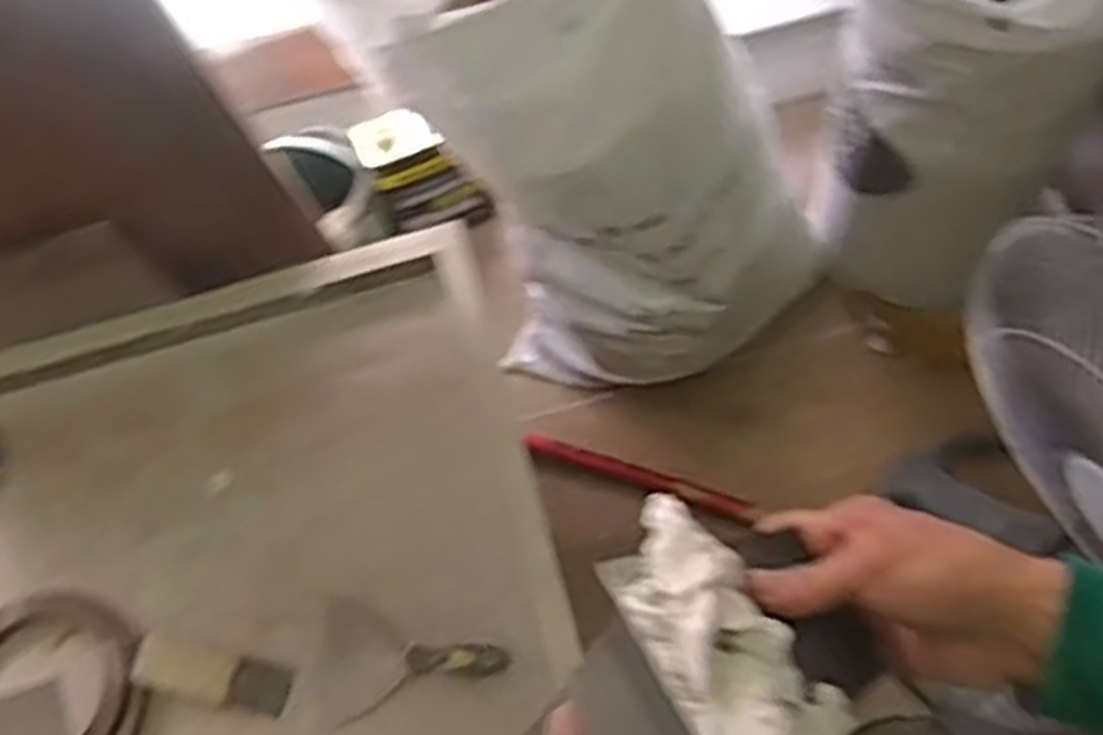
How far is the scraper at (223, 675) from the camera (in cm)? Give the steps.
Edge pixels: (134, 656), (290, 696)
True size ~ 16.9 cm
Size in the image = sqrt((290 - 134)**2 + (696 - 656)**2) = 161 px
Focal length ~ 1130 px
Depth = focal length * true size / size in the image = 1130 * 16.9 / 161 = 118.6 cm
